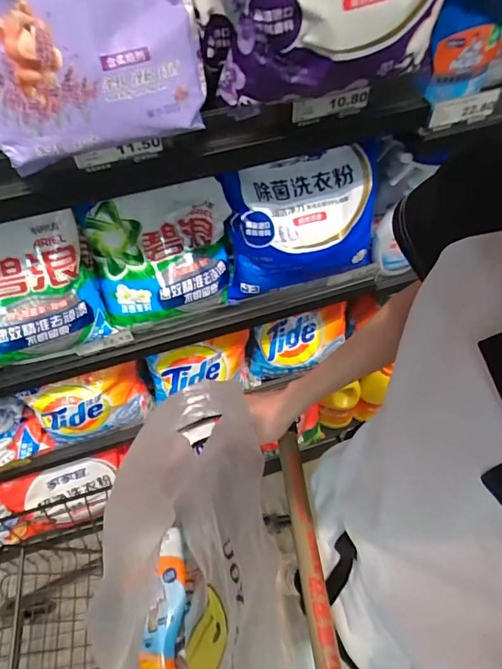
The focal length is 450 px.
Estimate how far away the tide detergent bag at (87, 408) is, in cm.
88.4
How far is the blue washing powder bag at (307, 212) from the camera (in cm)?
67.0
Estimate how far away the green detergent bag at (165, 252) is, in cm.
67.5
